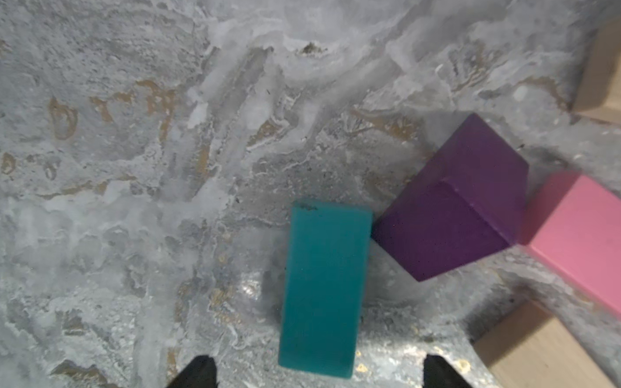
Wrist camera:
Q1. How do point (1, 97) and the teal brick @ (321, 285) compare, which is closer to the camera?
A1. The teal brick @ (321, 285)

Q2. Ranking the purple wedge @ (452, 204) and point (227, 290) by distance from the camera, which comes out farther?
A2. Point (227, 290)

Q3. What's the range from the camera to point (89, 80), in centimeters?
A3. ~13.0 centimeters

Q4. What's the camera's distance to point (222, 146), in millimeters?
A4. ~124 millimeters

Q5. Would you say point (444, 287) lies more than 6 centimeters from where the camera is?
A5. Yes

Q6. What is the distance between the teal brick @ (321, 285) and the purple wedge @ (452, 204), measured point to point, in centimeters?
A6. ~5.2 centimeters

